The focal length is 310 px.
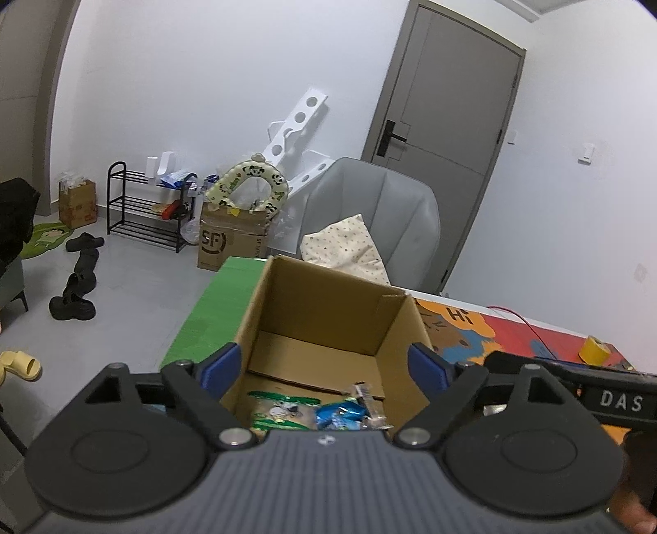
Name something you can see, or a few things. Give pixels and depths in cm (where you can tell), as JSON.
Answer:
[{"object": "blue packet", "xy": [338, 415], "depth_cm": 23.6}, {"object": "grey chair", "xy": [381, 222], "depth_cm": 107.4}, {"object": "yellow tape roll", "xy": [593, 349]}, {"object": "green-and-white packet", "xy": [283, 410], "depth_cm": 23.3}, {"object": "open cardboard box", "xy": [328, 311], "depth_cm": 34.0}, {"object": "red cable", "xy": [521, 317]}]

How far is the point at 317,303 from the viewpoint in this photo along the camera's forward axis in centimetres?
33.6

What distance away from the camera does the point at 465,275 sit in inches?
75.96

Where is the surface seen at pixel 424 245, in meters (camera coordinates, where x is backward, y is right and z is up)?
(-0.998, 0.333, 0.100)

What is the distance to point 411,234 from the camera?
103.3 centimetres

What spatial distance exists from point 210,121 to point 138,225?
90.3cm

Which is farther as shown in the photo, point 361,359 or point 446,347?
point 446,347

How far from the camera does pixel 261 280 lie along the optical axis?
0.870 ft

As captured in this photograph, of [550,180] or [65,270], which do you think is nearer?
[550,180]

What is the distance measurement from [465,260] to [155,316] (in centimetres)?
192.9

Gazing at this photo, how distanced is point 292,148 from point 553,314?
165.8cm

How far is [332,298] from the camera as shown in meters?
0.333

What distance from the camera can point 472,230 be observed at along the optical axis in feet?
6.377

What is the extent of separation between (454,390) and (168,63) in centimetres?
226.3

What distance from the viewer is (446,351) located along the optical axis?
16.95 inches

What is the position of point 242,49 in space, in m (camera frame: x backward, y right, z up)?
(-1.462, -0.514, 1.391)

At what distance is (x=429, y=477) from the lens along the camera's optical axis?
1.81 inches

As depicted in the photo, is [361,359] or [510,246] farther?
[510,246]
